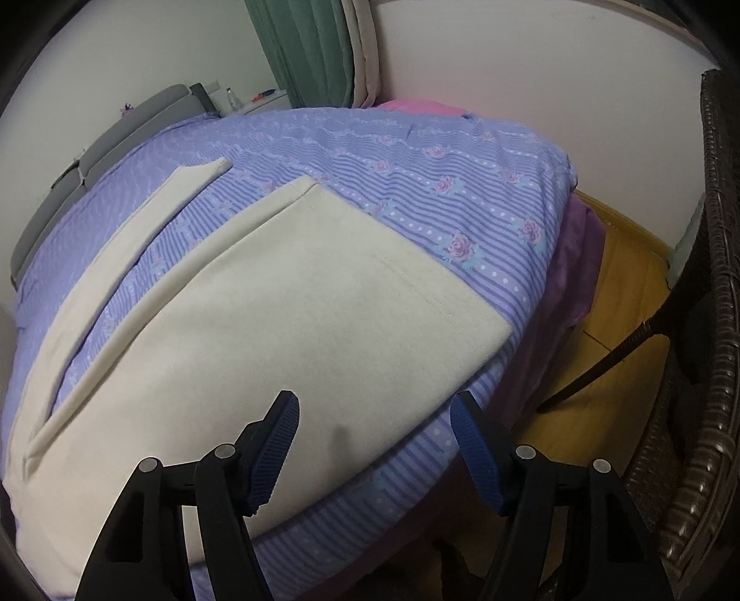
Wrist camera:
Q1. Distance of the spot at pixel [310, 250] from the lens?
A1. ~211mm.

Q2. Which is closest to the camera between the point near [278, 324] and the wooden floor near [615, 296]?
A2. The point near [278, 324].

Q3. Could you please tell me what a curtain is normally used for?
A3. A curtain is normally used to block light and give privacy at a window.

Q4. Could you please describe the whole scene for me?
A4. A cream-coloured piece of fabric, which looks like a garment, is spread out on a bed with blue and purple striped, floral bedding. Behind the bed are a grey headboard, a white nightstand and green and beige curtains, and a dark woven chair stands on the wooden floor to the right. The two dark jaws of a gripper are visible at the bottom of the view.

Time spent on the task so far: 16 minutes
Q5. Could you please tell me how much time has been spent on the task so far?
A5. 16 minutes.

Q6. Where along the depth axis is the spot at pixel [471, 113], counting from the camera?
A6. ~311mm.

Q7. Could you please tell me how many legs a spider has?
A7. A spider has eight legs.

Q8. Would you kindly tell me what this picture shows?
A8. It shows a bedroom in which a cream-coloured piece of fabric is laid out on a bed, seen from behind a two-jawed gripper.

Q9. Camera-to-bottle near [232, 99] range?
A9. ~1485mm.

